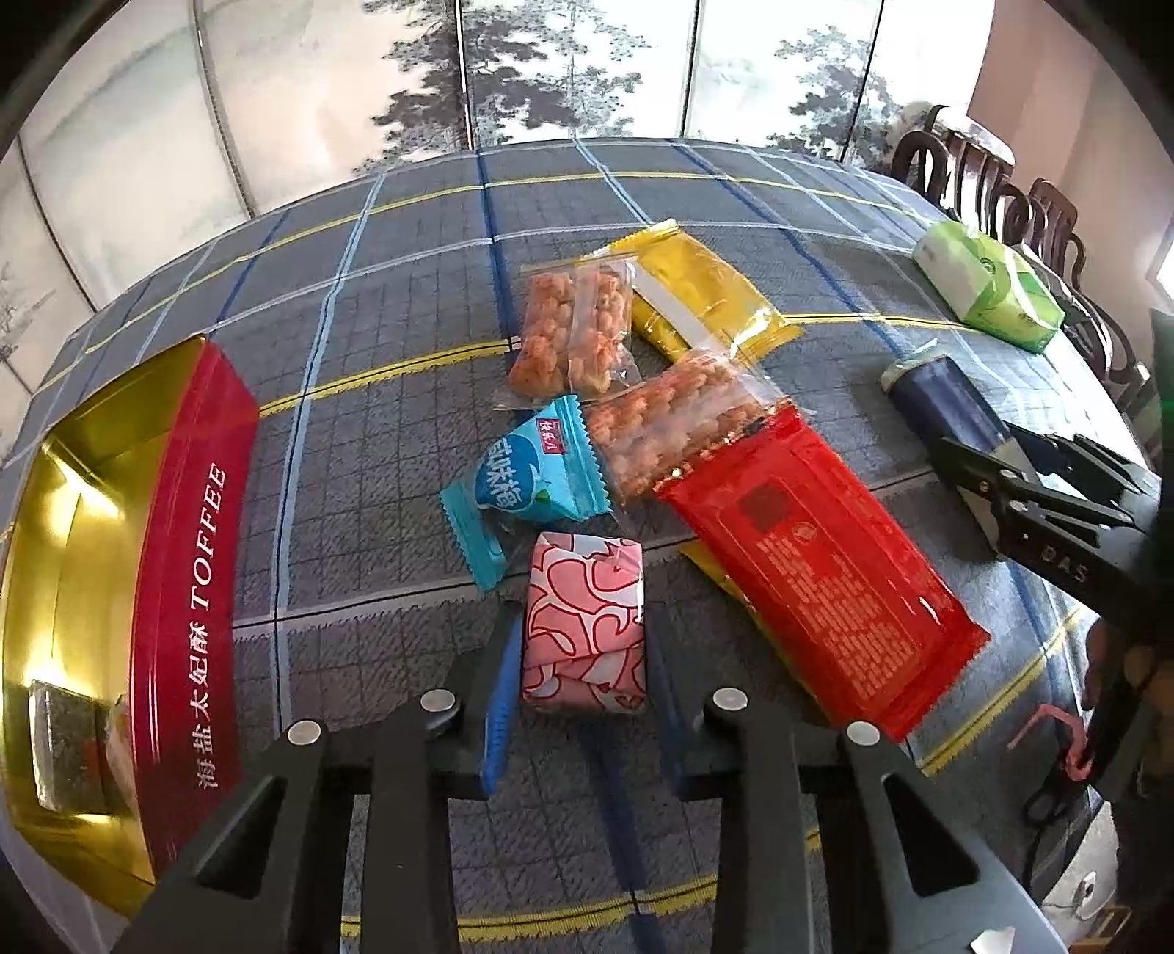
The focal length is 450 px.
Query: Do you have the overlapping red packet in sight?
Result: Yes.
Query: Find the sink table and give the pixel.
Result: Not in the image.
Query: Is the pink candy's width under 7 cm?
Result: Yes.
